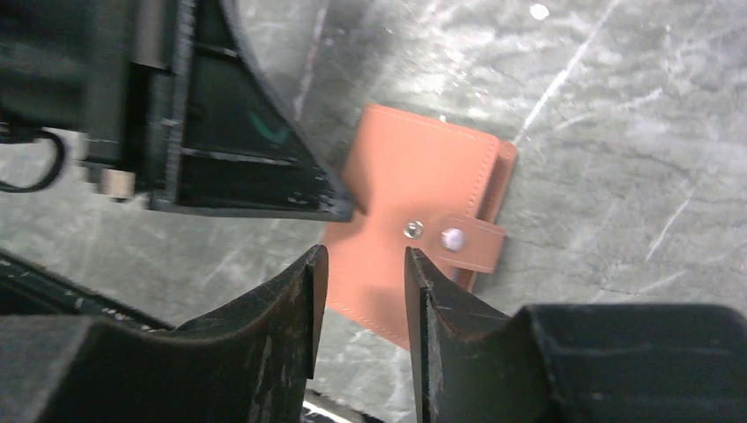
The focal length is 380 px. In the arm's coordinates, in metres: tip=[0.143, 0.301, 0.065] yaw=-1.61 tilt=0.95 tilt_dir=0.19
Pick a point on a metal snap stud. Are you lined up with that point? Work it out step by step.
Metal snap stud: at (413, 228)
Going straight down, the gripper lands at: (395, 251)
Gap right in the picture ≈ 0.010 m
Gap up in the picture ≈ 0.011 m
Picture right, in the arm's axes = (cos(yaw), sin(yaw)) = (cos(-1.61), sin(-1.61)) = (-0.039, -0.999)
Picture up, in the arm's axes = (-sin(yaw), cos(yaw)) = (0.999, -0.039)
Move = gap right · picture right + gap up · picture up = 0.010 · (-0.039, -0.999) + 0.011 · (0.999, -0.039) = (0.011, -0.010) m
Goal = tip + move = (0.143, 0.301) + (0.011, -0.010) = (0.154, 0.291) m
Length of the move = √(0.011² + (-0.010)²) = 0.015 m
Lined up (within 0.02 m)? 0.015 < 0.02, so yes
